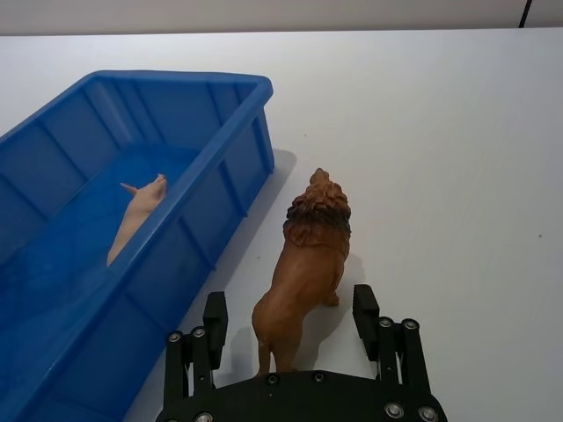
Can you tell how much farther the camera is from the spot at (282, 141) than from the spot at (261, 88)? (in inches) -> Approximately 3.1 in
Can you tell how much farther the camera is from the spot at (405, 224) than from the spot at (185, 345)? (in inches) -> Approximately 3.5 in
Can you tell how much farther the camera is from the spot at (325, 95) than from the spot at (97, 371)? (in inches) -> Approximately 7.8 in
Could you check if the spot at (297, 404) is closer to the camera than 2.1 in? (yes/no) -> No
